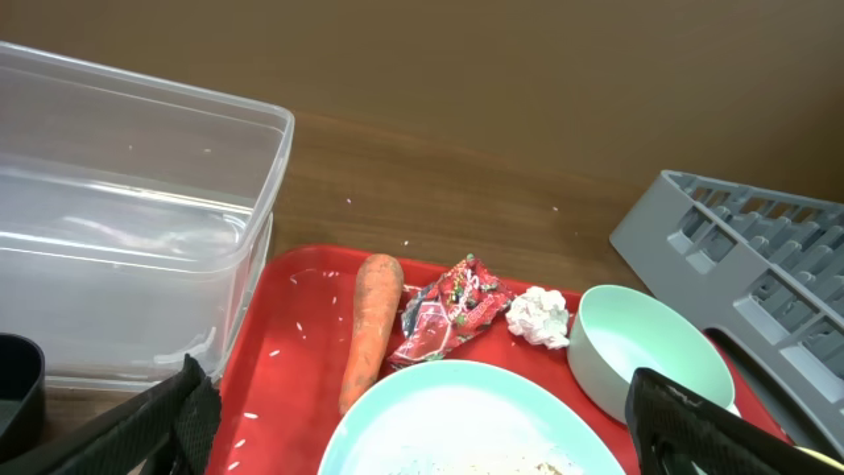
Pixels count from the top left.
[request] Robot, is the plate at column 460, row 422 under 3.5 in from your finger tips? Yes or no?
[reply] No
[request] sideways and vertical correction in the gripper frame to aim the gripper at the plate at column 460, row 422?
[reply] Right 0.9 in, down 5.7 in
